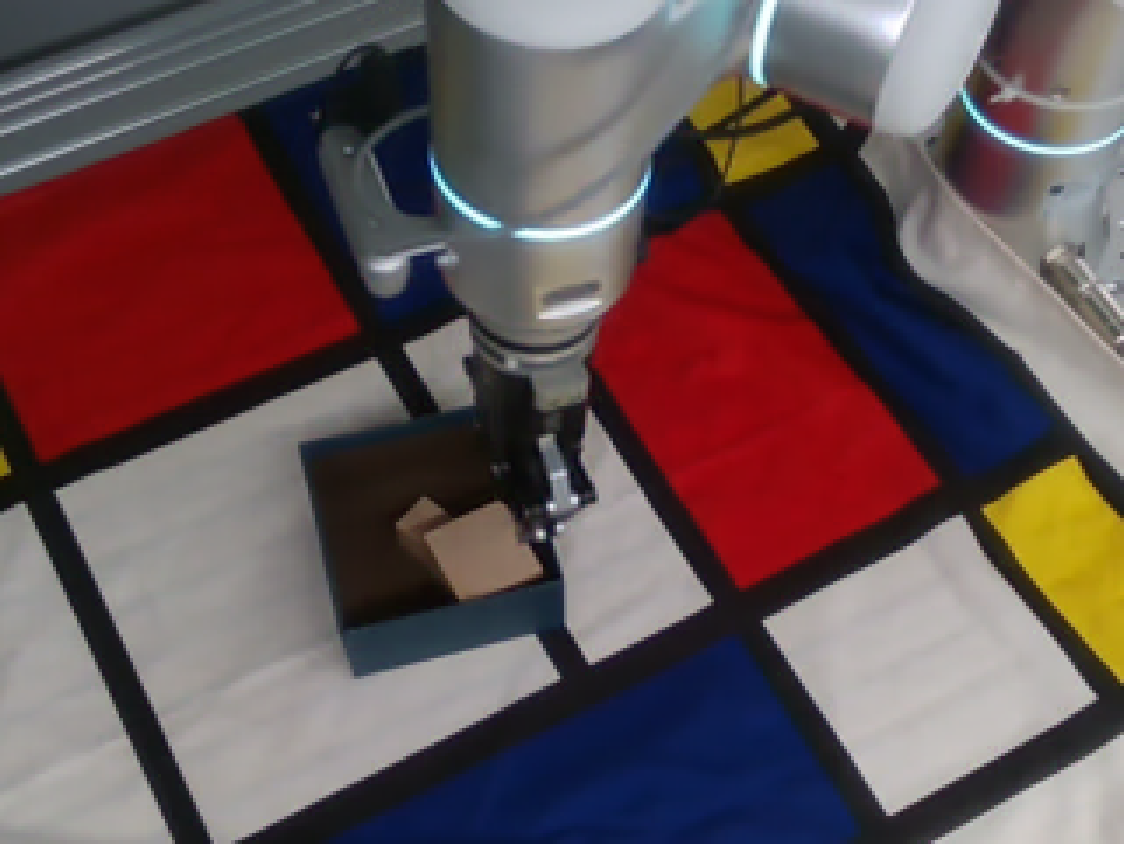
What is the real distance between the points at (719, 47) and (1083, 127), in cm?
45.9
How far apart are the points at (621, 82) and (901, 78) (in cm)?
12.7
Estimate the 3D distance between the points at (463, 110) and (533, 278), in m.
0.096
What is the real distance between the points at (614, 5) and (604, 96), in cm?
4.6
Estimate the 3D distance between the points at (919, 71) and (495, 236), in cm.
19.7
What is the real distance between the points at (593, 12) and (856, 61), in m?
0.139
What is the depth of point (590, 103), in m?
0.640
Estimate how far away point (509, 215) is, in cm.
69.5
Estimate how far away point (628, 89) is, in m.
0.645
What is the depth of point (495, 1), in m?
0.598
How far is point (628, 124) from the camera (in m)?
0.664
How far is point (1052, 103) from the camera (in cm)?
104.3
